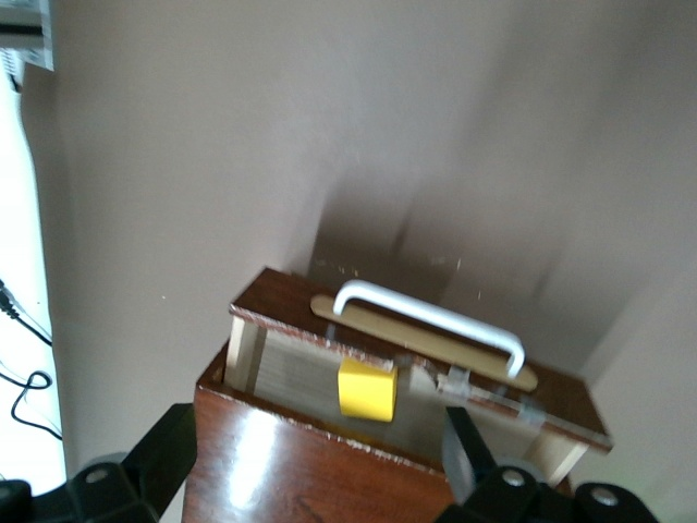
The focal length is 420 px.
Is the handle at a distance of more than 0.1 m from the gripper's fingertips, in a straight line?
Yes
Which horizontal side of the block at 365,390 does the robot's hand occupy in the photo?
Left
